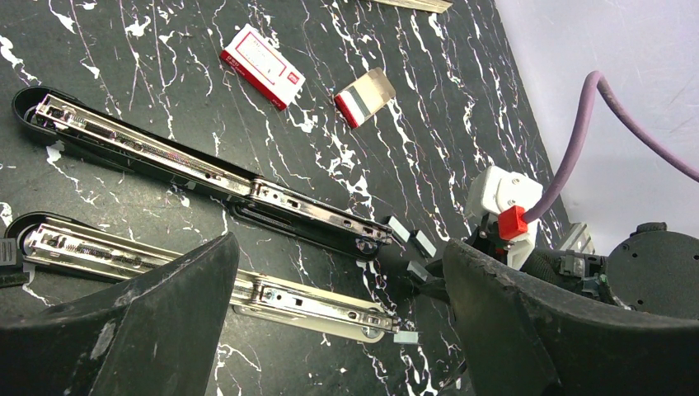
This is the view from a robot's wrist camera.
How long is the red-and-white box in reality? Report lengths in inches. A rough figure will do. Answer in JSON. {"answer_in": 3}
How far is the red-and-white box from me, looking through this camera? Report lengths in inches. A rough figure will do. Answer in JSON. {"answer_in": 12}
